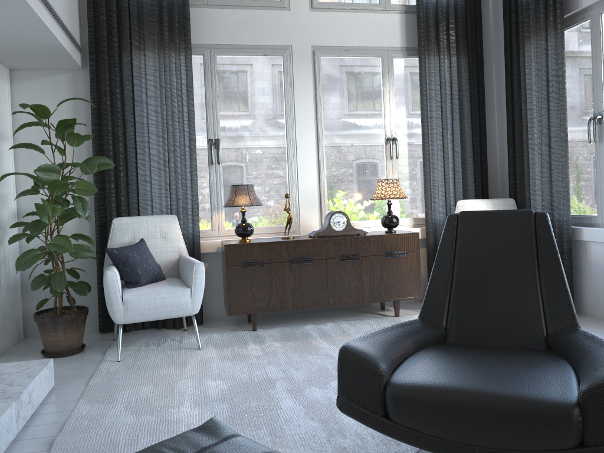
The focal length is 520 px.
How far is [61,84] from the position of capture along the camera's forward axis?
3.73 metres

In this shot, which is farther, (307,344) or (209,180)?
(209,180)

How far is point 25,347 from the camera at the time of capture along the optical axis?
3428mm

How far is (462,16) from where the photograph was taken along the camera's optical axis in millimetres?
4262

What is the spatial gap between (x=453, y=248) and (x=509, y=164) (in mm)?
2419

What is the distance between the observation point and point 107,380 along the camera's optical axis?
8.85ft

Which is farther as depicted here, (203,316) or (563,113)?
(203,316)

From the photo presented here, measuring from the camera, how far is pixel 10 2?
2.48 metres

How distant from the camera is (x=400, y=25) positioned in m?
4.26

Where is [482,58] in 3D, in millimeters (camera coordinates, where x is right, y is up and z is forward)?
(1491, 1216, 4309)

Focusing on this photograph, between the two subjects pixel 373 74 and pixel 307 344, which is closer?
pixel 307 344

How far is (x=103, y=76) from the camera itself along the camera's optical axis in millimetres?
3644

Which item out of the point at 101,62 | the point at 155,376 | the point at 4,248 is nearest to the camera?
the point at 155,376

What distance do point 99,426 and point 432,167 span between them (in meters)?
3.03

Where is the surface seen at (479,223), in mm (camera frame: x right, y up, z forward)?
(689, -71, 2033)

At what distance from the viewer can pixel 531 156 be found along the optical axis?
13.0 feet

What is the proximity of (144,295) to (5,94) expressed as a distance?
5.77ft

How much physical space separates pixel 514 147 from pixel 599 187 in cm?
80

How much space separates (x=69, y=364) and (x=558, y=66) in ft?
12.0

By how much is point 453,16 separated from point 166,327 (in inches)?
129

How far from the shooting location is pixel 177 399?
2387 mm

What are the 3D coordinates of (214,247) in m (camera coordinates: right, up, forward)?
(-0.65, -0.31, 3.89)

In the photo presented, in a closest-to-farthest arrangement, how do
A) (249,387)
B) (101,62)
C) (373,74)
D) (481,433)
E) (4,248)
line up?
(481,433) < (249,387) < (4,248) < (101,62) < (373,74)
